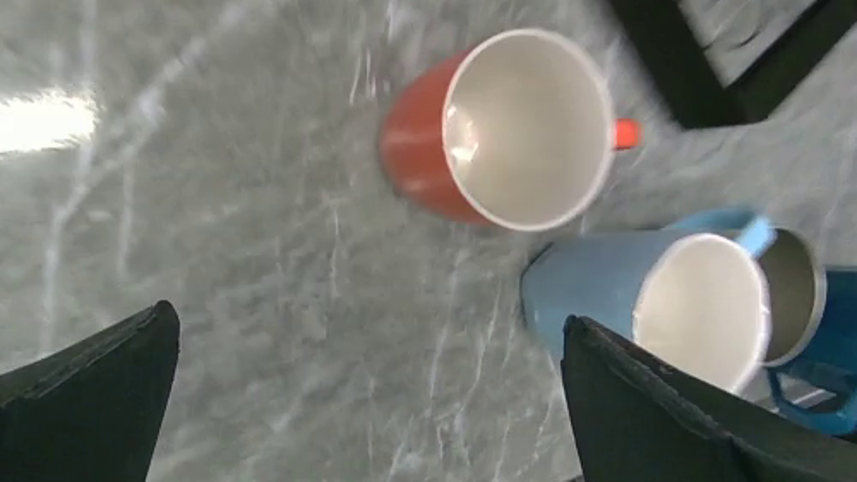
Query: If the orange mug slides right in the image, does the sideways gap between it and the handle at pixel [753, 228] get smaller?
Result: Yes.
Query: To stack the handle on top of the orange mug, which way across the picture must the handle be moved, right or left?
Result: Left.
